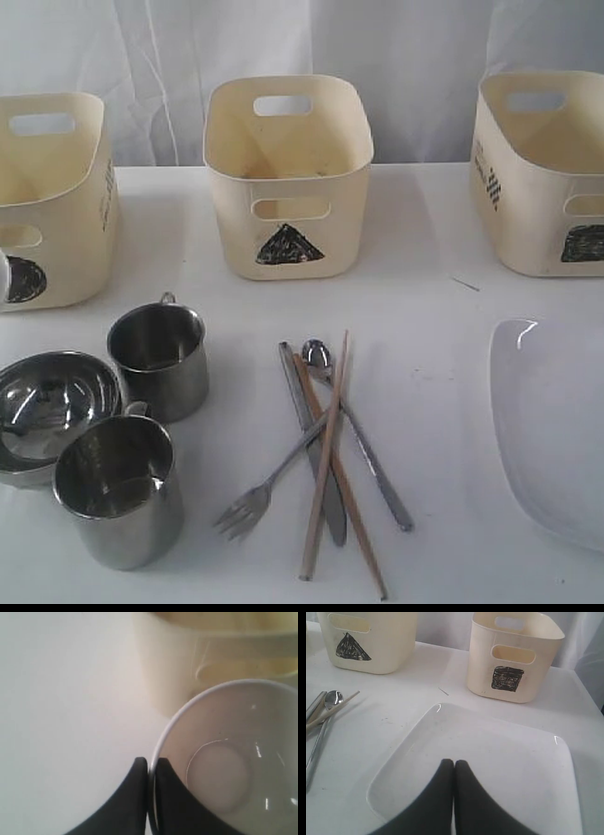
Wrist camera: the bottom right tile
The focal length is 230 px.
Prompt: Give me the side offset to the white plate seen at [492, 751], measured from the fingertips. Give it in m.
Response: right by 0.064 m

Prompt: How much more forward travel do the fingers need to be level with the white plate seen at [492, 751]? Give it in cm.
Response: 22.2 cm

